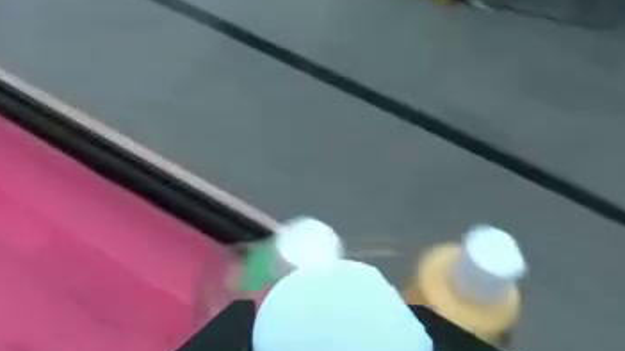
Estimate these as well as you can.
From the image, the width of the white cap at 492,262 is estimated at twenty-six millimetres.
